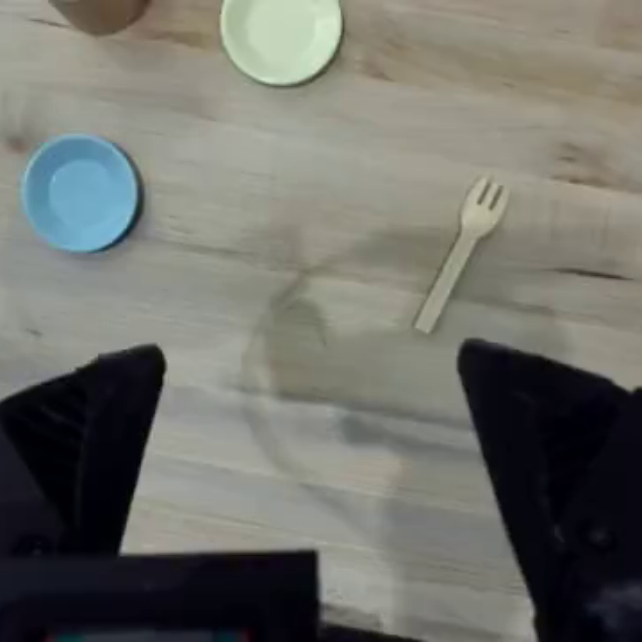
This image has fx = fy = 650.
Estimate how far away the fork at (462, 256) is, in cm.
43.7
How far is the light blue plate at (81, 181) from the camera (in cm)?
44.3
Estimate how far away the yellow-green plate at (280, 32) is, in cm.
42.6
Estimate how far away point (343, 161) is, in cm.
44.2
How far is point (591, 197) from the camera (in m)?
0.439
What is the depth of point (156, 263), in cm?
45.1
